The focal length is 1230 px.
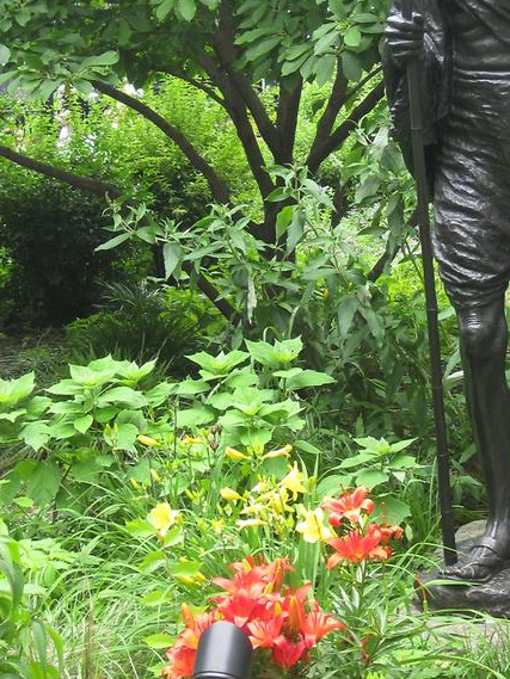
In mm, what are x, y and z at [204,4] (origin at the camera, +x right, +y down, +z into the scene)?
(-215, -1425, 5168)

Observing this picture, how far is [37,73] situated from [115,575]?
2057 millimetres

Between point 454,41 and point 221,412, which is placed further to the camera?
point 221,412

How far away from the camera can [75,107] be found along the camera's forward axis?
10354 mm

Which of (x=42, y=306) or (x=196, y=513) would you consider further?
(x=42, y=306)

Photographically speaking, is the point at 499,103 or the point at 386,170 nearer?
the point at 499,103

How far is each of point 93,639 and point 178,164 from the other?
264 inches

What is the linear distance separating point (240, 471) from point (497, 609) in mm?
1040

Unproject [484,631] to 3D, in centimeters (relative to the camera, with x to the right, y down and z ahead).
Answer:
(65, 82, 349)

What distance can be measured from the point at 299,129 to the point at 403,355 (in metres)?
8.21

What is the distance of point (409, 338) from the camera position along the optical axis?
17.3 ft

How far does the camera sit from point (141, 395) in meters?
4.31

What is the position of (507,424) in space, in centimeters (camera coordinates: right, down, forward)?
(78, 26, 379)

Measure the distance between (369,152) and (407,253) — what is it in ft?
2.28

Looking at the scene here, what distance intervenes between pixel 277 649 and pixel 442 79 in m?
1.76

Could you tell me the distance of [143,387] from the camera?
575 cm

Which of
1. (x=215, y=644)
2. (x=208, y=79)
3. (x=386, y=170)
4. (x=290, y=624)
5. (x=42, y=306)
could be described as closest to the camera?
(x=215, y=644)

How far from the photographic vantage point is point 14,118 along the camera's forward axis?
403 inches

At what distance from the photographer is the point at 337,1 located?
4.63m

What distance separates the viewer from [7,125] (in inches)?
392

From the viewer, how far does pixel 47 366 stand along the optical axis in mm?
7116

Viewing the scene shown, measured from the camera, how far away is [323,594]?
3325 mm

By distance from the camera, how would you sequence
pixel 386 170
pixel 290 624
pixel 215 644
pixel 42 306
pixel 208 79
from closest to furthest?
1. pixel 215 644
2. pixel 290 624
3. pixel 386 170
4. pixel 208 79
5. pixel 42 306
